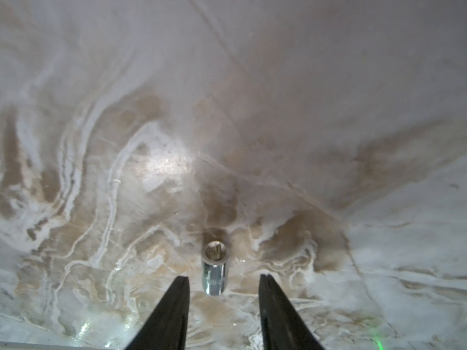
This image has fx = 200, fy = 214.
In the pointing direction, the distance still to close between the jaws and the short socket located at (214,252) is 6 millimeters.
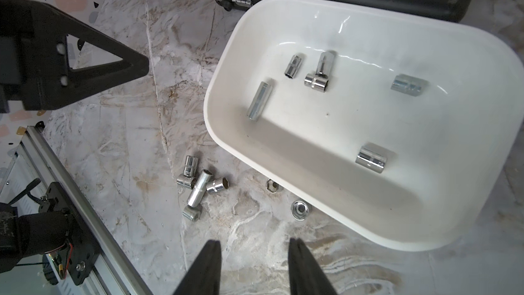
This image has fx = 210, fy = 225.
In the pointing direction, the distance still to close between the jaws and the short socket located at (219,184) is 151 millimeters.
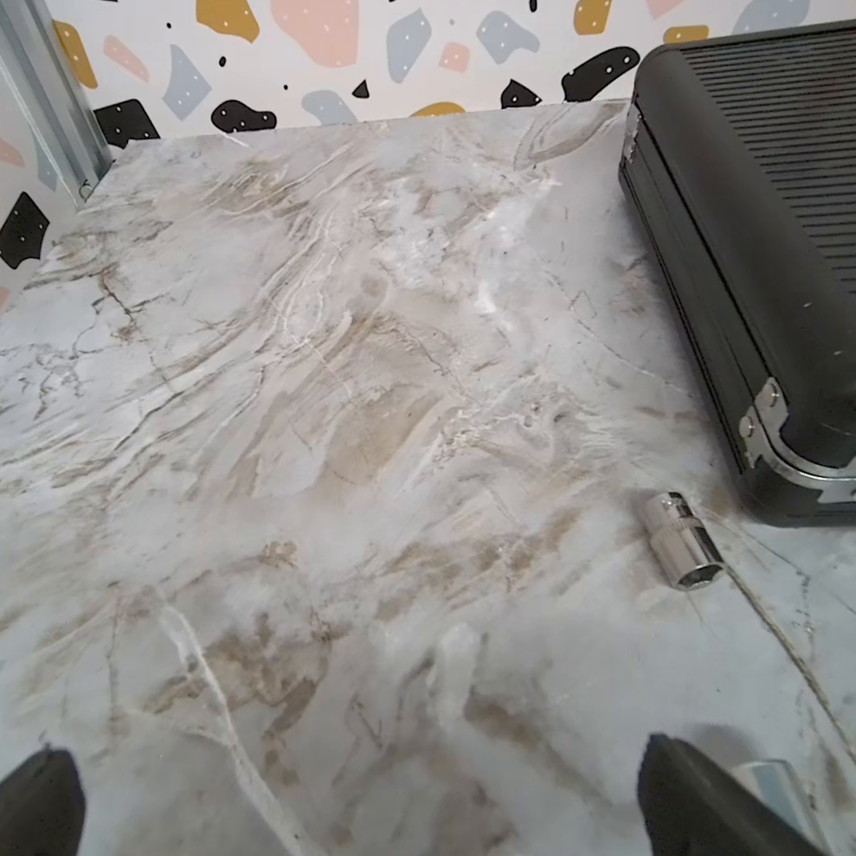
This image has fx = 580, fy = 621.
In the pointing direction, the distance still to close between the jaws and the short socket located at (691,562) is 75 millimeters.
